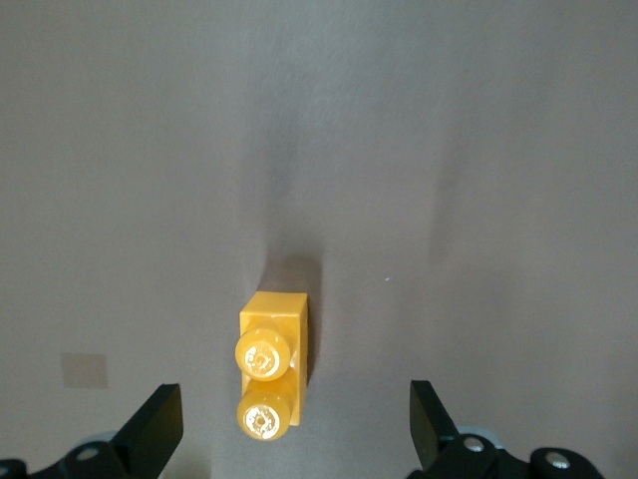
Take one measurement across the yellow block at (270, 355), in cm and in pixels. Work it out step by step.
Physical span: about 7.4 cm
Endpoints: (268, 439), (273, 293)
Apparent span = sqrt((273 - 268)^2 + (439 - 293)^2) = 146 px
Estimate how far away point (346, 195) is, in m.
0.215
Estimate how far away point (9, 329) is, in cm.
24.0
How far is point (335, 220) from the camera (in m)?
0.218
